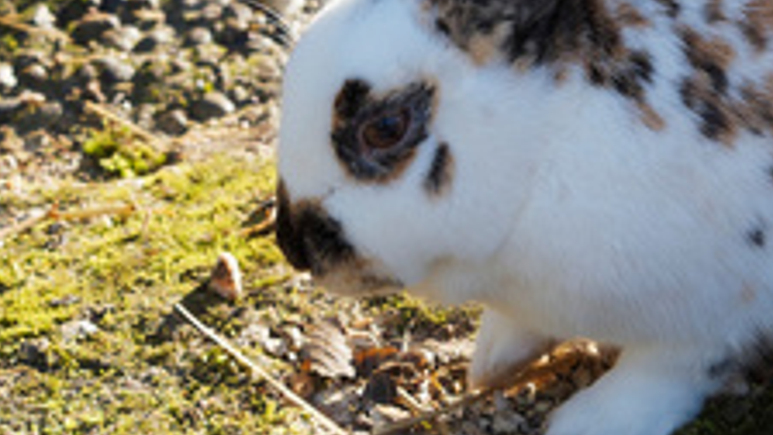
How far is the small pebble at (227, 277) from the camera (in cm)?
533.0
